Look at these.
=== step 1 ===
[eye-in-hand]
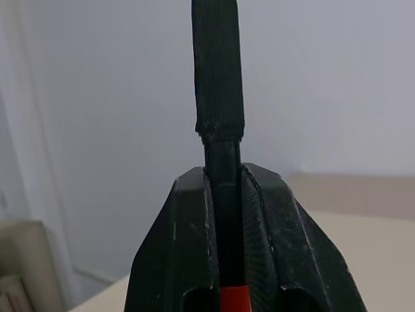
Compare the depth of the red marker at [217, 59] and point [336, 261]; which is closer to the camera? Point [336, 261].
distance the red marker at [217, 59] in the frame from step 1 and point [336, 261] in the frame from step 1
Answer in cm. 5.6 centimetres.
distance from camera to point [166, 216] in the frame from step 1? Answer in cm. 7.6 centimetres.
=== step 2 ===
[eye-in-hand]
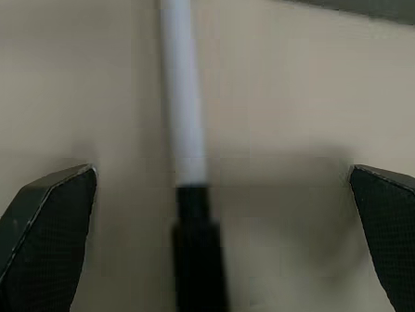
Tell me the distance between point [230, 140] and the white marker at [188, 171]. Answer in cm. 1.6 centimetres.
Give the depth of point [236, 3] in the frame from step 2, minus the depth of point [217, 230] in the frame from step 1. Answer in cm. 3.4 centimetres.
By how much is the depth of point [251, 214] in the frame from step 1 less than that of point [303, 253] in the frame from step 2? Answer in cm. 2.6 centimetres.
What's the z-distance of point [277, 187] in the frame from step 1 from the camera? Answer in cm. 8.0 centimetres.
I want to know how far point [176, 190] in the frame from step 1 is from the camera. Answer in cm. 8.2 centimetres.
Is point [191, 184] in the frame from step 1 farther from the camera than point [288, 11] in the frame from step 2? No.
